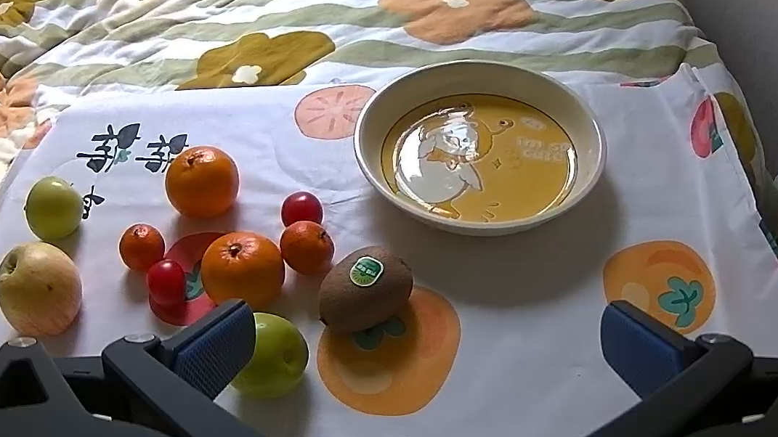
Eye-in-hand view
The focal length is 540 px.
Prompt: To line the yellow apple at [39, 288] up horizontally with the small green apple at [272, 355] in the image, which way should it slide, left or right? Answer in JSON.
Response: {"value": "right"}

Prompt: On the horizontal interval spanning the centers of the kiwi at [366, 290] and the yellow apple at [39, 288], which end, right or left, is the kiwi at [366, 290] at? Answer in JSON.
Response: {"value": "right"}

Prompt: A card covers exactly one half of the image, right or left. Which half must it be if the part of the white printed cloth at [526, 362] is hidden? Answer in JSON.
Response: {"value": "right"}

